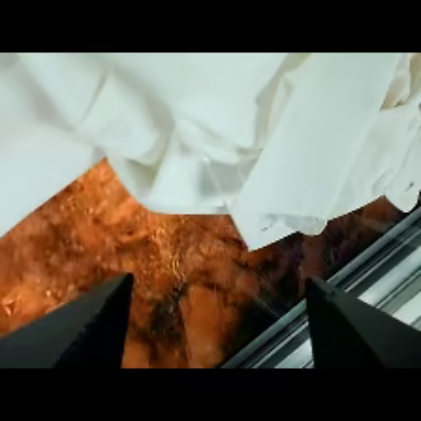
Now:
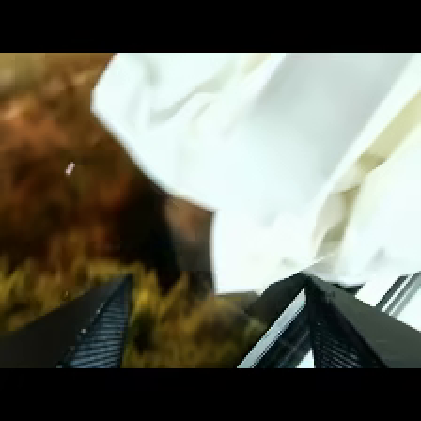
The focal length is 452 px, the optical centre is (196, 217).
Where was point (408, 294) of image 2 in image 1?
[416, 291]
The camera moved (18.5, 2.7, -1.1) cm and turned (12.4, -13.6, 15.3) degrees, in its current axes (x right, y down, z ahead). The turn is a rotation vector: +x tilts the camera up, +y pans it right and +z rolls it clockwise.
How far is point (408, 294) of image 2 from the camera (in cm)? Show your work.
Match in image 1: (416, 291)
Lens distortion: small
Corrected for the turn = (416, 291) rotated by (-12.4, 13.6, -15.3) degrees = (616, 325)
Parallax in x = 616 - 408 = 208 px
Pixels from centre = 616 - 196 = 420 px
Depth = (focal length * move right - pixels from centre * move ahead) / parallax = (452 * 18.5 - 420 * (-1.1)) / 208 = (8362 - (-462)) / 208 = 8824 / 208 = 42.4 cm
